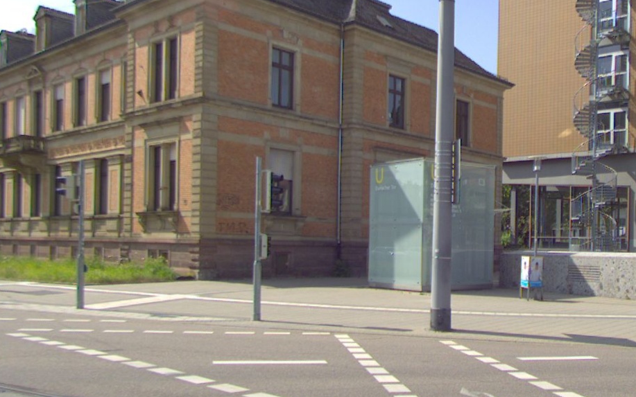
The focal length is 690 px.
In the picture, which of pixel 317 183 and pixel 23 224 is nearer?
pixel 317 183

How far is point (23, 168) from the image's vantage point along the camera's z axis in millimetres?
41625

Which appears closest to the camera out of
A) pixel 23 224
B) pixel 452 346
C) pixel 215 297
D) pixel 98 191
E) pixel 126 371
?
pixel 126 371

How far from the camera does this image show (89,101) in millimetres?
36176

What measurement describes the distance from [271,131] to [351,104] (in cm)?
421

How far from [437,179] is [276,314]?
475cm

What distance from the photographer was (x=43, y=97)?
40298mm

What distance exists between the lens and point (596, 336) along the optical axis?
489 inches

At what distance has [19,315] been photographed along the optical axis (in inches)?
600

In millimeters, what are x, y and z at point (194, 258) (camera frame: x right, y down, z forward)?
(-4523, 2182, 26871)

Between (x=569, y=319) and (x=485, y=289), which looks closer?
(x=569, y=319)

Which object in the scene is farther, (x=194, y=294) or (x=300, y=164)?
(x=300, y=164)

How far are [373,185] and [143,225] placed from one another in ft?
35.2

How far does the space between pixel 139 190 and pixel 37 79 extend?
1443 centimetres

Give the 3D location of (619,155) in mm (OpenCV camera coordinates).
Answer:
(19537, -2808, 42666)

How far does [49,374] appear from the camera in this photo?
26.2ft

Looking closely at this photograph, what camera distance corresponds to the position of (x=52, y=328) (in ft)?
42.2

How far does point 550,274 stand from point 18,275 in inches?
737

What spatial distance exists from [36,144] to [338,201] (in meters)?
19.5

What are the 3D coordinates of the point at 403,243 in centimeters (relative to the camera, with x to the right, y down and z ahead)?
(281, 142, 2256)

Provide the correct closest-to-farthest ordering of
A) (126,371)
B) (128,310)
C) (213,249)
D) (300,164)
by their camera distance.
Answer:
(126,371) < (128,310) < (213,249) < (300,164)

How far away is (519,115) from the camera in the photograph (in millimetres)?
48206

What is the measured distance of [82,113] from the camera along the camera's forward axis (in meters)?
37.3
